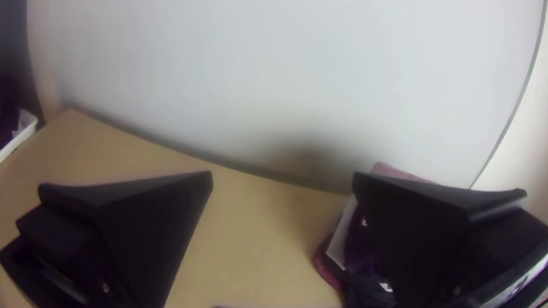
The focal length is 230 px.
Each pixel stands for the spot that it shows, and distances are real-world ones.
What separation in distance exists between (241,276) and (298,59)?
469mm

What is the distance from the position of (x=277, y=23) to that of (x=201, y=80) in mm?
259

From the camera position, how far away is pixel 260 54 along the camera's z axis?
0.51 metres

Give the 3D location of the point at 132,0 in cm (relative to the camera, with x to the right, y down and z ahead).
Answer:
(-42.3, -41.9, 46.8)

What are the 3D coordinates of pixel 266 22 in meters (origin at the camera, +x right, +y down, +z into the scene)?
(-0.020, -0.293, 0.461)

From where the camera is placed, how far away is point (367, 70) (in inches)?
18.94

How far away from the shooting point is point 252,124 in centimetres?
63.8

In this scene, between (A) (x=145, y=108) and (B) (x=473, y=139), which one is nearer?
(B) (x=473, y=139)

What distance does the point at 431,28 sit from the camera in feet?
1.24

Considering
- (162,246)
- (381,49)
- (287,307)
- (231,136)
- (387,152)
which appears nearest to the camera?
(162,246)

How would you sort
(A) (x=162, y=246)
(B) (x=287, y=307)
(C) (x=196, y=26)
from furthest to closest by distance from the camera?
(C) (x=196, y=26) → (B) (x=287, y=307) → (A) (x=162, y=246)

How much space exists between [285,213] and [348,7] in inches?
18.47

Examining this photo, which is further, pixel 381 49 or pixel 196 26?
pixel 196 26

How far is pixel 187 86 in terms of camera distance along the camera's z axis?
606 mm

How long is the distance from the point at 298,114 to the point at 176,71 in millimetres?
363

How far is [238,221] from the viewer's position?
1.529 ft

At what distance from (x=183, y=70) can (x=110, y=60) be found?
12.79 inches

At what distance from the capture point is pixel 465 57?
1.280 feet

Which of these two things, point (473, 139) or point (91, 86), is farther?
point (91, 86)

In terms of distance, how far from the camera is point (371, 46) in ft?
1.46

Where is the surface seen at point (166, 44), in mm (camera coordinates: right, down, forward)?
(-303, -289, 538)

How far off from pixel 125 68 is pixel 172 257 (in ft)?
2.51

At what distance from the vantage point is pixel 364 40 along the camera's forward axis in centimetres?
43.9
